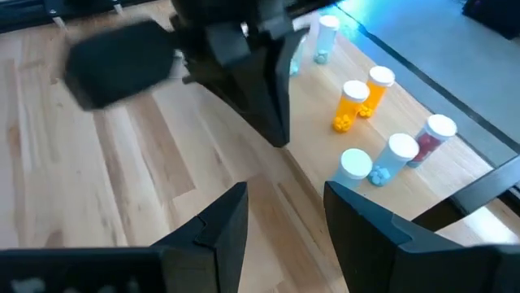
Which side of the white cap at pixel (403, 146) is its far side from the gripper, right or left, as the camera sees it?
=> right
Moving the orange medicine bottle at pixel (354, 94) away from the photo's centre by pushing: which side is the pusher on, left or right?
=> left
A scanner reads this picture one horizontal line at a time, beginning with the top line. Which of the orange medicine bottle at pixel (354, 94) or the white cap at pixel (403, 146) does it reach first?
=> the orange medicine bottle
